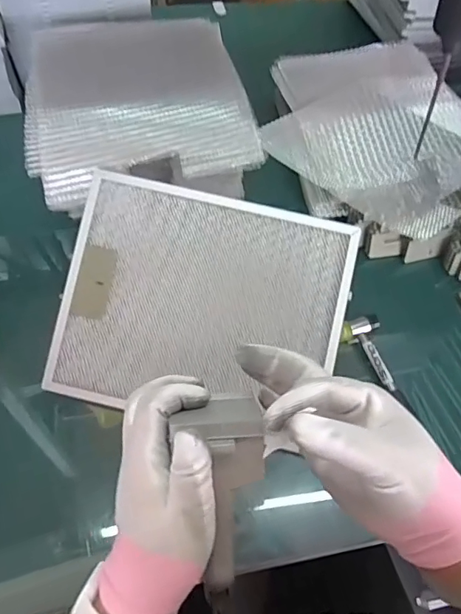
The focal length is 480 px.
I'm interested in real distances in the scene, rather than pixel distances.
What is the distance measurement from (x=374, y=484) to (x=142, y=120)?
54.4cm

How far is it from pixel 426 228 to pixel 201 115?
33.1 centimetres

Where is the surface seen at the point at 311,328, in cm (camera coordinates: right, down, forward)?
(9.7, 2.6, 58.0)

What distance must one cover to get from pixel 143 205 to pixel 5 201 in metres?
0.521

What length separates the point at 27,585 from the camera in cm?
59.4

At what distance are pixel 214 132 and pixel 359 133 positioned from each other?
0.285 meters

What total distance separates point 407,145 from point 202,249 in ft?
1.297

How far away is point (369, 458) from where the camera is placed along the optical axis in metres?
0.262

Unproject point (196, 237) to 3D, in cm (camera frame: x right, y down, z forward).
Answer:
(-4.2, -8.6, 60.2)

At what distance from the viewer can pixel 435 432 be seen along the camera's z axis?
40.75 inches

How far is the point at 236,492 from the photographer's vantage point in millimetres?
763

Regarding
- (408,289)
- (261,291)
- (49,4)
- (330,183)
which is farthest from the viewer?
(408,289)

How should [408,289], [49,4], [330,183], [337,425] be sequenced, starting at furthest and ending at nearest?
[408,289], [49,4], [330,183], [337,425]

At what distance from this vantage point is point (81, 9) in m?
0.829

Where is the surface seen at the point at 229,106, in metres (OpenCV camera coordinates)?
(-0.001, -0.266, 0.641)

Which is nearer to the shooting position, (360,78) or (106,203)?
(106,203)

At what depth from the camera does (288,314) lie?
0.588 meters

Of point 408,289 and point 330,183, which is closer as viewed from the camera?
point 330,183

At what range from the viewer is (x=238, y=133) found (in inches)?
24.15

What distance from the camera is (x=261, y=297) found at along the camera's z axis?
0.595m

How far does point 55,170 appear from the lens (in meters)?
0.609

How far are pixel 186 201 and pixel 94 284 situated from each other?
0.153m

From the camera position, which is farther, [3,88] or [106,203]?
[3,88]
